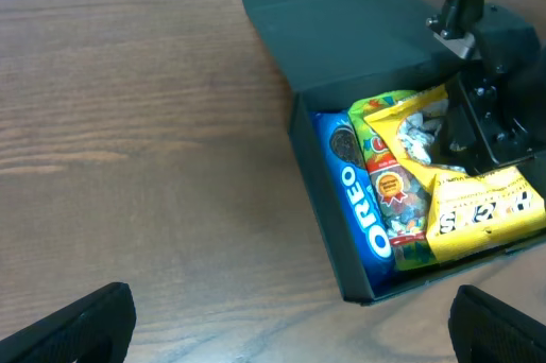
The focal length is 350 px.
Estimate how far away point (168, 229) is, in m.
0.329
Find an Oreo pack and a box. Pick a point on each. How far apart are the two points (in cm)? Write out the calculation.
Oreo pack: pixel (342, 153), depth ≈ 31.7 cm
Box: pixel (354, 47), depth ≈ 34.0 cm
Offset in the image plane ≈ 10.8 cm
Depth offset = 34.0 - 31.7 = 2.3 cm
Distance = √(offset in the image plane² + depth offset²) = √(10.8² + 2.3²) = 11.0 cm
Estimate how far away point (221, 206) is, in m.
0.340
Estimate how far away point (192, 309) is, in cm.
31.0
